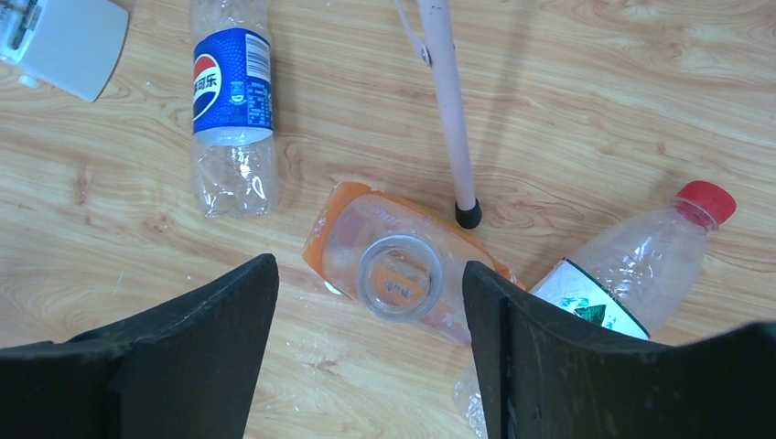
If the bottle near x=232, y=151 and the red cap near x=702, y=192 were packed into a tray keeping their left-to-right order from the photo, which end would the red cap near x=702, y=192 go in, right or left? right
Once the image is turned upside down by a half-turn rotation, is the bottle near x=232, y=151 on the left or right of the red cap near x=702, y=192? right
